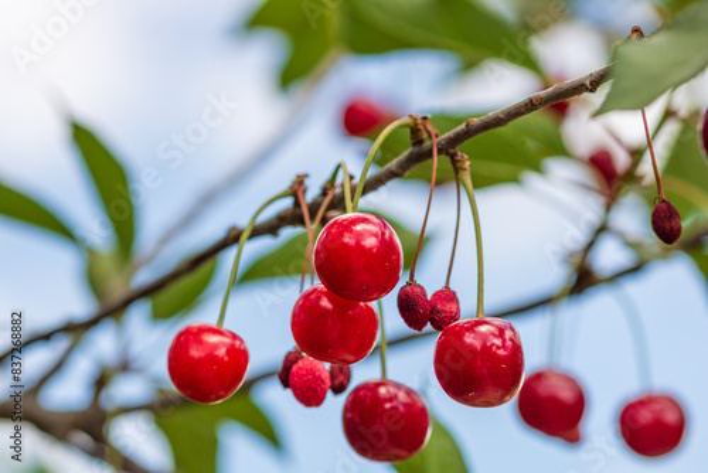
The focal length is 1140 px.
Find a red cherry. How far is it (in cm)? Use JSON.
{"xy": [479, 361], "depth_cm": 23.0}
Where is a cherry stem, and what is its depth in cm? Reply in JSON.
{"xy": [429, 197], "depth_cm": 24.3}
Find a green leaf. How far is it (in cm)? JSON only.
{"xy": [489, 150], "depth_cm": 33.2}
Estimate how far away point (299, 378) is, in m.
0.243
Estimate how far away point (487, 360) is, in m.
0.230
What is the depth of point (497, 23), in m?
0.347
